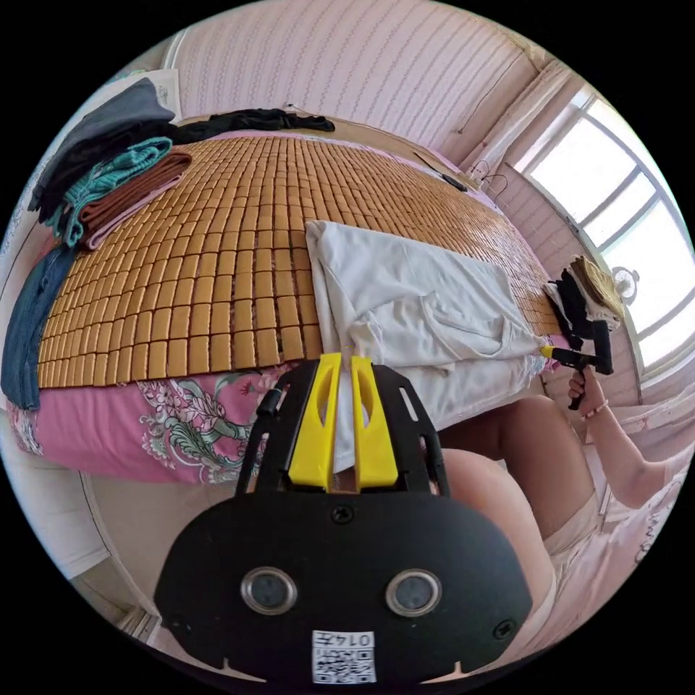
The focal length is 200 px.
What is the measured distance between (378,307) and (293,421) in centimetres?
22.3

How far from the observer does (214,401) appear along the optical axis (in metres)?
0.184

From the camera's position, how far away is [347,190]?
0.408m

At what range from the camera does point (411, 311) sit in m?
0.292

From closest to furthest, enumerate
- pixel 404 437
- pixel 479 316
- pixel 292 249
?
pixel 404 437 → pixel 292 249 → pixel 479 316

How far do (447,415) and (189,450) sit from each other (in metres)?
0.348

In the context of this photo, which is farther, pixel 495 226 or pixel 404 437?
pixel 495 226

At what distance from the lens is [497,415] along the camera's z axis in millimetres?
433

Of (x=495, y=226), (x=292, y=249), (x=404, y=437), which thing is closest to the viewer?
(x=404, y=437)

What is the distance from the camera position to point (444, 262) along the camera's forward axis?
1.247ft

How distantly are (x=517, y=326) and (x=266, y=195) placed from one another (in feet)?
2.098

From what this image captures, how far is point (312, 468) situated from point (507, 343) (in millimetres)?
478

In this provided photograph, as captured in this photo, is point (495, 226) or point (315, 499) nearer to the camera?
point (315, 499)

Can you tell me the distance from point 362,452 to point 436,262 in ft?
1.345

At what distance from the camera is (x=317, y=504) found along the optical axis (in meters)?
0.047

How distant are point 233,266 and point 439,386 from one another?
340mm

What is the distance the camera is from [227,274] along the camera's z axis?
0.766 feet

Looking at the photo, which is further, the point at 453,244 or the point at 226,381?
the point at 453,244

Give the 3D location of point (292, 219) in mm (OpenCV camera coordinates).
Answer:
(-97, -232, 301)

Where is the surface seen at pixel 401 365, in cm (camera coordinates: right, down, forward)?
(6.9, 1.6, 26.1)

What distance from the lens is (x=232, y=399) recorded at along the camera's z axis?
0.625ft

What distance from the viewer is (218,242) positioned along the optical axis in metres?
0.242

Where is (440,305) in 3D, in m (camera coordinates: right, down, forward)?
(0.155, -0.081, 0.319)
